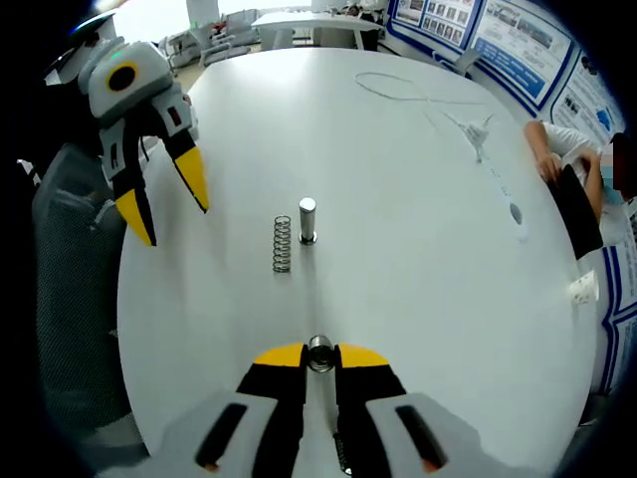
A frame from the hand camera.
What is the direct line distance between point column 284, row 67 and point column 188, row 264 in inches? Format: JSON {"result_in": 19.5}
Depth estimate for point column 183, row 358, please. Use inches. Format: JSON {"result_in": 5.8}
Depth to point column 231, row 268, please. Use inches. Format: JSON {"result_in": 7.3}
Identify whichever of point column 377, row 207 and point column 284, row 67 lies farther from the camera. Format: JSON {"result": "point column 284, row 67"}
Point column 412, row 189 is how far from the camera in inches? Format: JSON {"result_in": 9.2}
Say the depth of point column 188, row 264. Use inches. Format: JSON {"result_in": 7.2}
